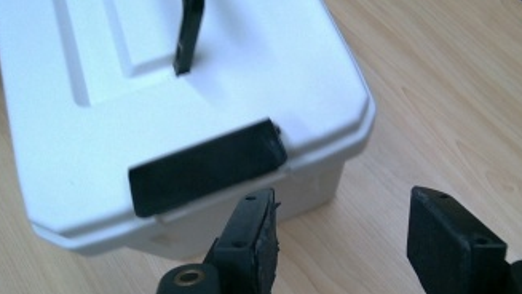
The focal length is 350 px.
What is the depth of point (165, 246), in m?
0.236
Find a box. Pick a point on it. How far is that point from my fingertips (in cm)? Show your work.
Where the fingertips would meet: pixel (341, 216), depth ≈ 11.2 cm
Box: pixel (109, 114), depth ≈ 17.7 cm
Ahead = object depth - fingertip depth = 17.7 - 11.2 = 6.5 cm
Right of the fingertips ≈ -11.4 cm
Down from the fingertips ≈ -4.8 cm
Total distance = √(ahead² + right² + down²) = √(6.5² + (-11.4)² + (-4.8)²) = 14.0 cm
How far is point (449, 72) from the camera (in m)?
0.348
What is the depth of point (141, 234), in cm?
18.0
